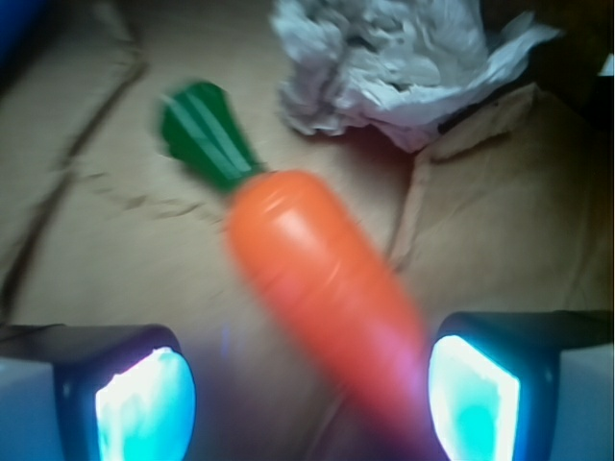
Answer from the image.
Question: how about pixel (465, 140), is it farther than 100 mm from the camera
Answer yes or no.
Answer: No.

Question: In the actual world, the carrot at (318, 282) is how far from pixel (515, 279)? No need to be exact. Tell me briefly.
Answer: About 58 mm.

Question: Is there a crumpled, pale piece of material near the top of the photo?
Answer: Yes, a crumpled whitish piece lies near the top.

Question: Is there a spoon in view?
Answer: No, there isn't.

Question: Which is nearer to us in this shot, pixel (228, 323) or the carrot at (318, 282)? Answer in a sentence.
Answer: The carrot at (318, 282) is closer to the camera.

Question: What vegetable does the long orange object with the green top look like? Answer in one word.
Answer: Carrot

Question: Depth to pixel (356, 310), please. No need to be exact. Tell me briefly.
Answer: Estimated at 65 mm.

